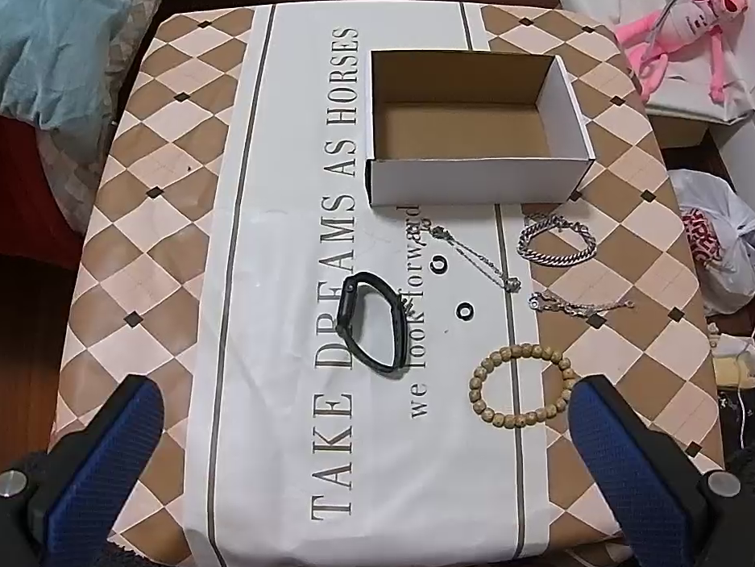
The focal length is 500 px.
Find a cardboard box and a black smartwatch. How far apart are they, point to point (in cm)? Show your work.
Cardboard box: at (459, 124), depth ≈ 46.5 cm
Black smartwatch: at (374, 281), depth ≈ 38.6 cm
Offset across the image ≈ 16.6 cm
Depth offset = 46.5 − 38.6 = 7.9 cm
Straight-line distance = √(offset across the image² + depth offset²) = √(16.6² + 7.9²) = 18.4 cm
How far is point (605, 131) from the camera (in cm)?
46.5
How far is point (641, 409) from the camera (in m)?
0.34
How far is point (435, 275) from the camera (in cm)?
40.0
